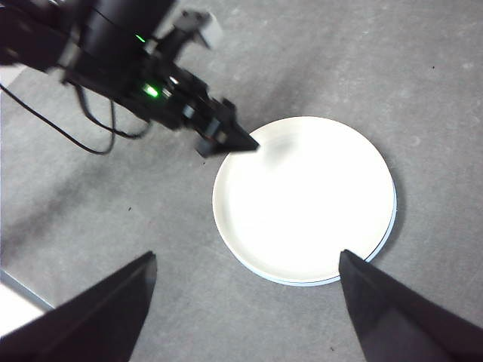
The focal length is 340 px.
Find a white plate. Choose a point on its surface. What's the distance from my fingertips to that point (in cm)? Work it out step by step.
Where the fingertips would meet: at (250, 261), depth ≈ 12.3 cm
White plate: at (307, 197), depth ≈ 40.9 cm
Forward = object depth - fingertip depth = 40.9 - 12.3 = 28.6 cm
Right of the fingertips ≈ 7.1 cm
Down from the fingertips ≈ -0.8 cm
Straight-line distance = √(forward² + right² + down²) = √(28.6² + 7.1² + (-0.8)²) = 29.5 cm
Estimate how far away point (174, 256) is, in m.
0.422
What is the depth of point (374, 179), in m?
0.385
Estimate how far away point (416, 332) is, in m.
0.076
